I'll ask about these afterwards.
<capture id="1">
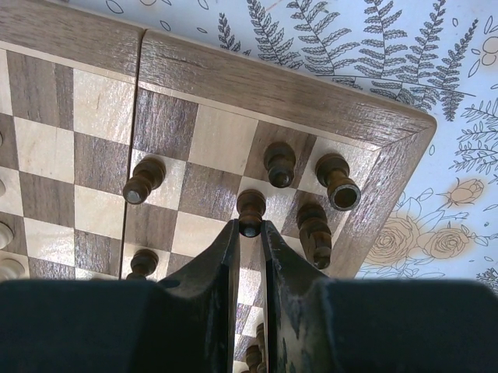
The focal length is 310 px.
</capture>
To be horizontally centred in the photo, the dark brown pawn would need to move right.
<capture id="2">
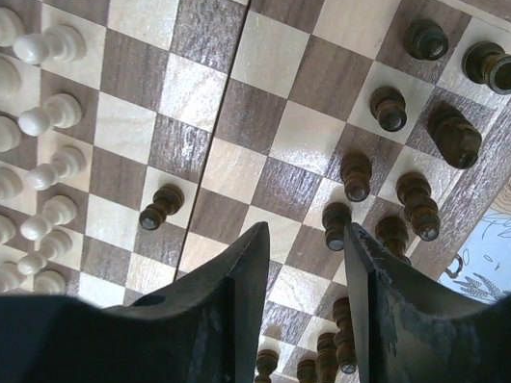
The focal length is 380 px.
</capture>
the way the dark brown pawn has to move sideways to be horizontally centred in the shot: left.
